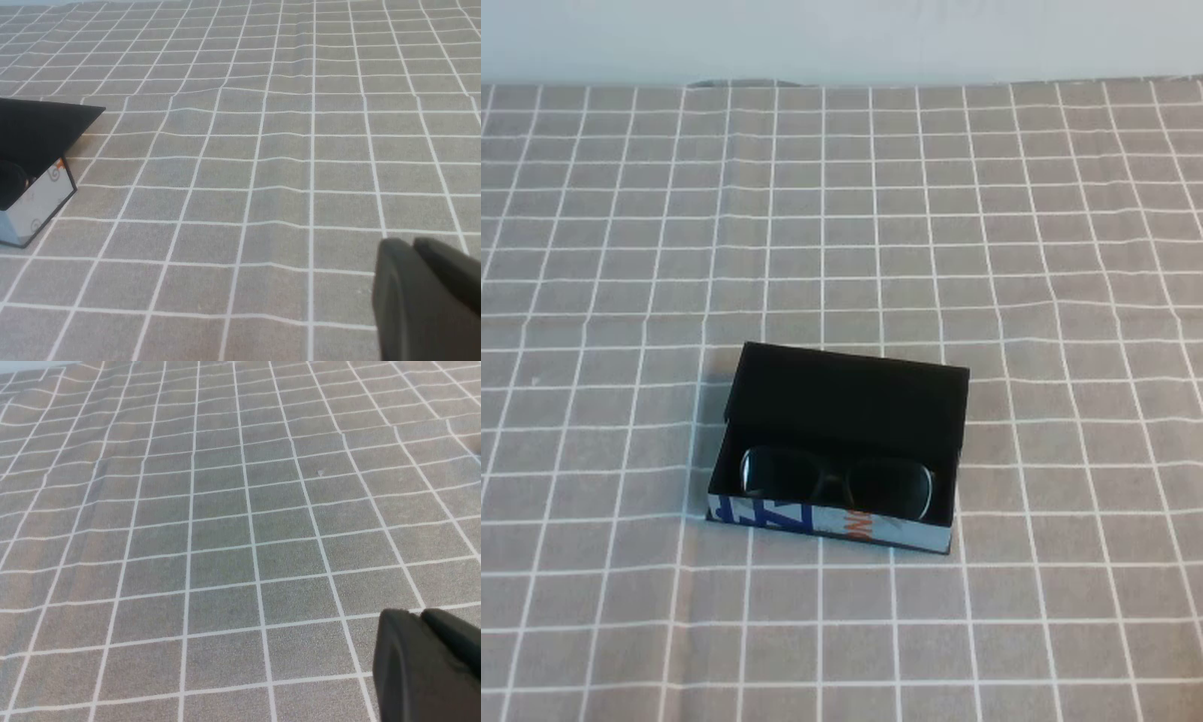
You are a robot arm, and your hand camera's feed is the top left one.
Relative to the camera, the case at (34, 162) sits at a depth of 36 cm.
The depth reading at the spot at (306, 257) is 31 cm.
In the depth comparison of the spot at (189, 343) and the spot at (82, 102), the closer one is the spot at (189, 343).
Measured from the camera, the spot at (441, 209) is 34 cm away.
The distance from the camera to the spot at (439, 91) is 48 cm.
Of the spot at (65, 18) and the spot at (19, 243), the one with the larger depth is the spot at (65, 18).
